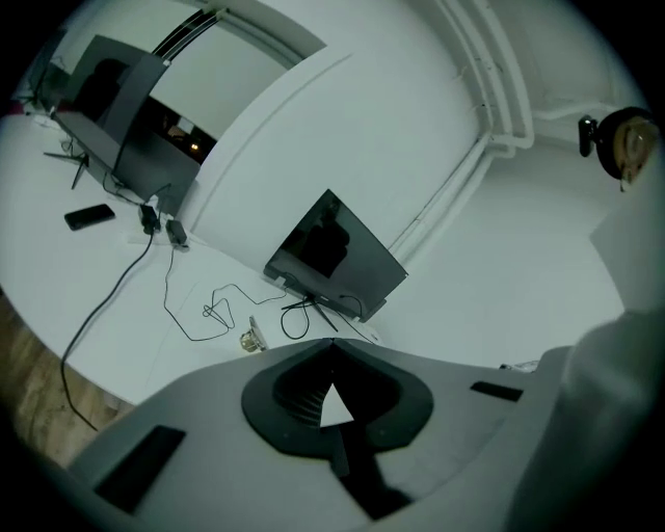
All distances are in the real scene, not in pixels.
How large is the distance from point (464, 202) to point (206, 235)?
1.732 m

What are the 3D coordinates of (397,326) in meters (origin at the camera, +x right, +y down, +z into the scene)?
(0.497, 0.490, 1.110)

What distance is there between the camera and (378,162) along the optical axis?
0.727 meters

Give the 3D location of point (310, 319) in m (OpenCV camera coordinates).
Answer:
(-0.102, 0.255, 0.683)

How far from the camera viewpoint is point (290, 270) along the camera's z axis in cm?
59.7

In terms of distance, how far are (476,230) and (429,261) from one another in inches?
18.36

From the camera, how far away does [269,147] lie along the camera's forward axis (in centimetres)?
53.6

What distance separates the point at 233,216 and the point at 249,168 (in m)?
0.219

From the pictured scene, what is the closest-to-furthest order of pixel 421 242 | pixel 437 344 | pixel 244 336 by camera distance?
pixel 244 336 → pixel 437 344 → pixel 421 242

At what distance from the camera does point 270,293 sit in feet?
2.071

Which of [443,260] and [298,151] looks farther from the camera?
[443,260]

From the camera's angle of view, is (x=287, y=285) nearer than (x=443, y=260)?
Yes

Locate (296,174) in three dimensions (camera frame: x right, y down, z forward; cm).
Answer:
(-15.9, -39.4, 62.9)

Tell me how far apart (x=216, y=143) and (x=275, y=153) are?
0.245 m

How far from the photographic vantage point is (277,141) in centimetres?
53.8

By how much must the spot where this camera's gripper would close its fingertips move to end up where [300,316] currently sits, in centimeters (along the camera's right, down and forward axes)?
(-14.7, 17.8, 54.6)

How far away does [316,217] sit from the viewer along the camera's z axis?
0.521 metres

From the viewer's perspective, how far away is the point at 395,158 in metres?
0.742

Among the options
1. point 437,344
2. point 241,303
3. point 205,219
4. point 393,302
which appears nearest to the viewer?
point 241,303

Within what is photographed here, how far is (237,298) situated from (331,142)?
749 millimetres

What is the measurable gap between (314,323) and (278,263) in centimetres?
31.8

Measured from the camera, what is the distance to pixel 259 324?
1.471 feet

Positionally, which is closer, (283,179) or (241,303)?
(241,303)

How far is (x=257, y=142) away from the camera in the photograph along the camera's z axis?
1.677 ft

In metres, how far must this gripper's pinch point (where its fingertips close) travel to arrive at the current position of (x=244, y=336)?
0.384

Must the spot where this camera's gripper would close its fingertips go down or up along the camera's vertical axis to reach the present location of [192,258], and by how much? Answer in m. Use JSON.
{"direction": "up", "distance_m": 0.071}

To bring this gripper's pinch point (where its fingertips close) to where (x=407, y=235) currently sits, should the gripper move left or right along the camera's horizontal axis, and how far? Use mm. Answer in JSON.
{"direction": "right", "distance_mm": 478}
